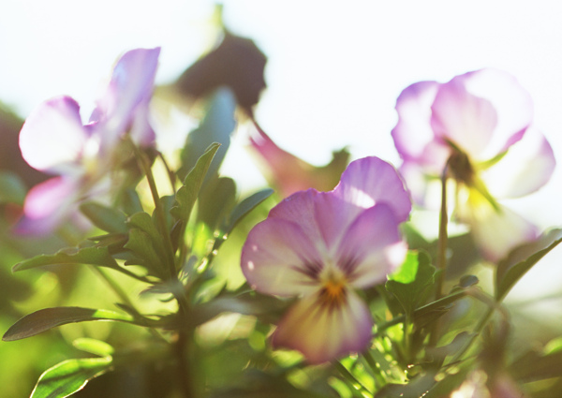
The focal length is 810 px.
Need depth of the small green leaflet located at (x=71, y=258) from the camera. Close to 15.1 centimetres.
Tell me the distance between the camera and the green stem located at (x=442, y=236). Looks like 16.2 centimetres.
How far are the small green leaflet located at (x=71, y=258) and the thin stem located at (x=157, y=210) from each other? About 2.0 centimetres apart.
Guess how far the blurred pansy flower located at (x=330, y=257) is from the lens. 14.7 centimetres.
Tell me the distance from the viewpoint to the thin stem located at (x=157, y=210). That's 16.1 centimetres.
